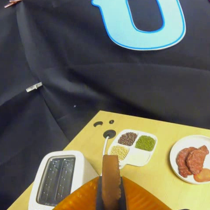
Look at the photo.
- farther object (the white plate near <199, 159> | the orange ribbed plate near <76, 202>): white plate
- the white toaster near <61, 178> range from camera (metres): 0.268
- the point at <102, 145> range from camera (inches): 21.5
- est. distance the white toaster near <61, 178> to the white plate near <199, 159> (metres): 0.402
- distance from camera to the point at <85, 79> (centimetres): 73.6
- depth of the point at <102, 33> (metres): 0.517
